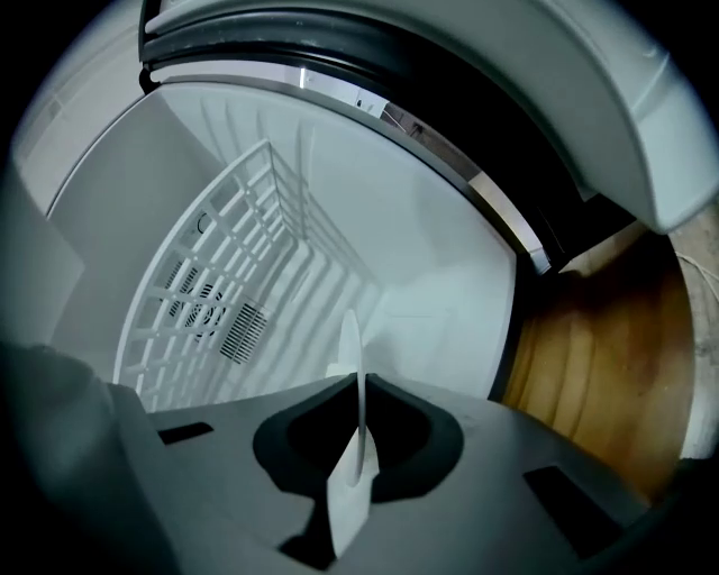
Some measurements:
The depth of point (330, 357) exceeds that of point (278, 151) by 5 in.
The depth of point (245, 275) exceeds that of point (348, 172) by 4 in.
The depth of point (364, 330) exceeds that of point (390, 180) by 6 in.
